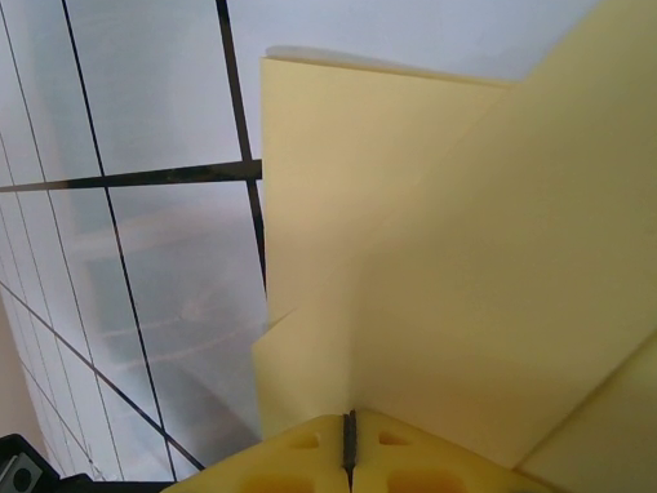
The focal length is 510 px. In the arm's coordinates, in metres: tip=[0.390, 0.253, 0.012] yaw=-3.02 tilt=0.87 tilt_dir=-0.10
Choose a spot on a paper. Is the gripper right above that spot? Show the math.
Paper: at (496, 249)
Spot straight below the gripper: (364, 435)
Gap right in the image ≈ 0.026 m
Gap up in the image ≈ 0.041 m
Image right, in the arm's axes = (cos(yaw), sin(yaw)) = (cos(-3.02), sin(-3.02)) = (-0.993, -0.121)
Image up, in the arm's axes = (-sin(yaw), cos(yaw)) = (0.121, -0.993)
Move = gap right × image right + gap up × image up = 0.026 × (-0.993, -0.121) + 0.041 × (0.121, -0.993) = (-0.021, -0.044) m
Goal = tip + move = (0.390, 0.253) + (-0.021, -0.044) = (0.369, 0.209) m
Distance to move = √((-0.021)² + (-0.044)²) = 0.049 m
Lined up (within 0.02 m)? 0.049 ≥ 0.02, so no
